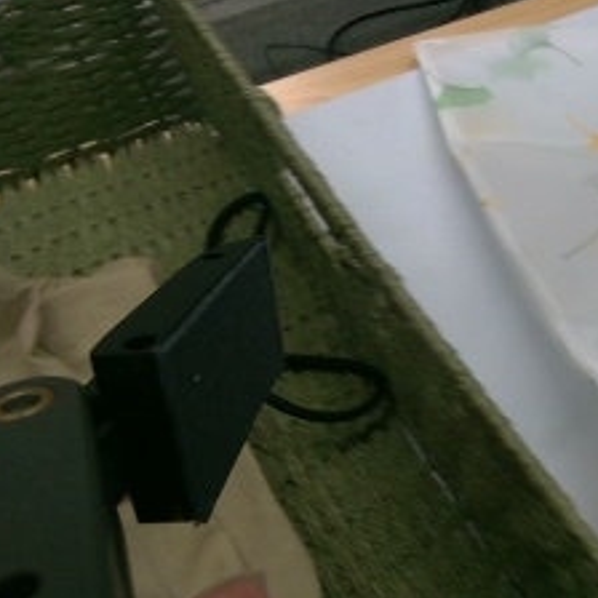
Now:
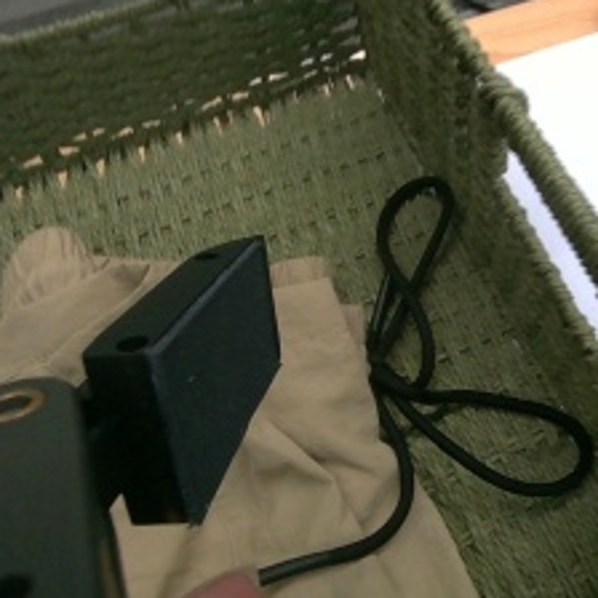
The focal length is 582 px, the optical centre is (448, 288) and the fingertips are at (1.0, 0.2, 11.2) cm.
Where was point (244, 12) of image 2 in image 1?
[78, 70]
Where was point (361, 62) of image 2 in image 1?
[196, 110]
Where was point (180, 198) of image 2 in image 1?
[30, 231]
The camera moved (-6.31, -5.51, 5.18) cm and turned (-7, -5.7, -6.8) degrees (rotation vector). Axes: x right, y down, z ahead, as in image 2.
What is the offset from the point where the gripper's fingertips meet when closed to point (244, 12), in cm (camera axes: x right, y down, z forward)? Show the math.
Same point in image 1: (78, 70)
Lens distortion: small
With the camera's turn undone = (78, 70) rotated by (7, 5.7, 6.8) degrees = (168, -41)
Shift in x = 168 − 244 = -76 px
Pixels from centre = 168 − 448 = -280 px
Depth = (focal length × move right − pixels from centre × move ahead) ÷ shift = (582 × (-6.31) − (-280) × 5.18) ÷ (-76) = (-3672.42 − (-1450.4)) ÷ (-76) = -2222.02 ÷ (-76) = 29.2 cm
Right of the camera ≈ -10.4 cm
Down from the camera ≈ -14.0 cm
Offset = (right, down, depth) − fingertips = (-10.4, -14.0, 29.2) − (1.0, 0.2, 11.2) = (-11.4, -14.2, 18.0) cm
Between the fingers? no
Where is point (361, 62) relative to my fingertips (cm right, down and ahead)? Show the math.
Same point in image 1: (196, 110)
Lens distortion: small
With the camera's turn undone = (196, 110) rotated by (7, 5.7, 6.8) degrees = (279, 11)
Shift in x = 279 − 361 = -82 px
Pixels from centre = 279 − 448 = -169 px
Depth = (focal length × move right − pixels from centre × move ahead) ÷ shift = (582 × (-6.31) − (-169) × 5.18) ÷ (-82) = (-3672.42 − (-875.42)) ÷ (-82) = -2797 ÷ (-82) = 34.1 cm
Right of the camera = (x − centre x) × depth ÷ focal length = (361 − 448) × 34.1 ÷ 582 = -5.1 cm
Down from the camera = (y − centre y) × depth ÷ focal length = (62 − 288) × 34.1 ÷ 582 = -13.2 cm
Offset = (right, down, depth) − fingertips = (-5.1, -13.2, 34.1) − (1.0, 0.2, 11.2) = (-6.1, -13.4, 22.9) cm
Between the fingers? no
